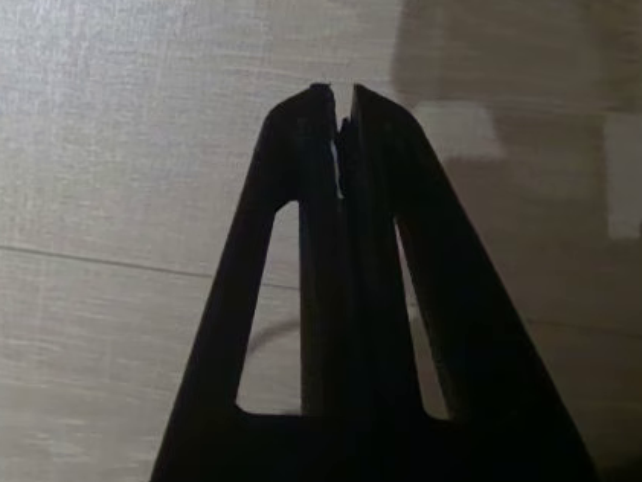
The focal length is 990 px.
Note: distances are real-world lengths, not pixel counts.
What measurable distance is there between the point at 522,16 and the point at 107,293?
0.25 m

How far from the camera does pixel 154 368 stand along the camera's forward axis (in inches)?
20.89

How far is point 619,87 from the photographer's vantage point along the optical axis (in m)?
0.50

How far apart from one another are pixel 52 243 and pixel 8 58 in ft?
0.32

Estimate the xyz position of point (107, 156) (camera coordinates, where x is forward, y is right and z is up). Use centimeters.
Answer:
(49.1, -10.7, 4.3)

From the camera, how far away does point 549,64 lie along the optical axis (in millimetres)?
492

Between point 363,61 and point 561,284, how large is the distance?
15.8 centimetres

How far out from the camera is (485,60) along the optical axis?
19.25 inches

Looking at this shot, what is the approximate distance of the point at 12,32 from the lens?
0.47 metres

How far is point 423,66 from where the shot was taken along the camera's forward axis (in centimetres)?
48.8

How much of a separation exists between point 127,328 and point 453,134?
0.643 feet

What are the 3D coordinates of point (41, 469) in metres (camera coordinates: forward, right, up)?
(0.545, -0.153, -0.124)

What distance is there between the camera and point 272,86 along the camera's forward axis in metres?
0.48

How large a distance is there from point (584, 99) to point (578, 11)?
0.145 feet

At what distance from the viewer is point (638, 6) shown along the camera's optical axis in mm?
485

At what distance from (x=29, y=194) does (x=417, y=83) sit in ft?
0.66

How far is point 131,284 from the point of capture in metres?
0.51

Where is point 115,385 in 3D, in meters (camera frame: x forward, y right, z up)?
(0.532, -0.110, -0.076)
